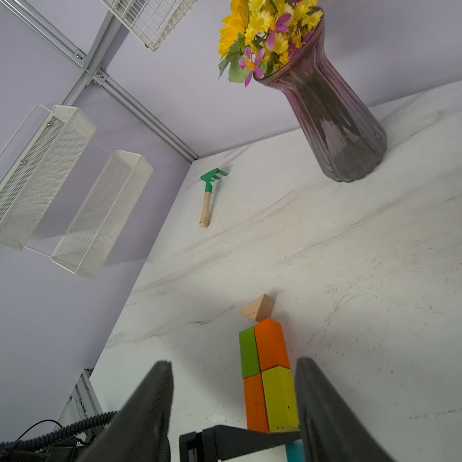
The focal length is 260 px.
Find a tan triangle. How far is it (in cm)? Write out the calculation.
Location: (258, 308)
Edges: (248, 318), (274, 299)
Apparent span = √((274 − 248)² + (318 − 299)²) = 32 px
Actual span ≈ 5.0 cm
Depth = focal length × actual span ÷ apparent span = 260 × 5.0 ÷ 32 = 40.6 cm
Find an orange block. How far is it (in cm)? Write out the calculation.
Location: (270, 343)
Edges: (257, 347), (284, 342)
Apparent span = √((284 − 257)² + (347 − 342)²) = 27 px
Actual span ≈ 3.9 cm
Depth = focal length × actual span ÷ apparent span = 260 × 3.9 ÷ 27 = 37.6 cm
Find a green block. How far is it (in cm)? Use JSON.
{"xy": [248, 352], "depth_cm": 37.1}
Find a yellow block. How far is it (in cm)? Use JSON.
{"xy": [279, 395], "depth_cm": 31.4}
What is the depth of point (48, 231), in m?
0.698
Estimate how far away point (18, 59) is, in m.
0.647
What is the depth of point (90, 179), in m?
0.754
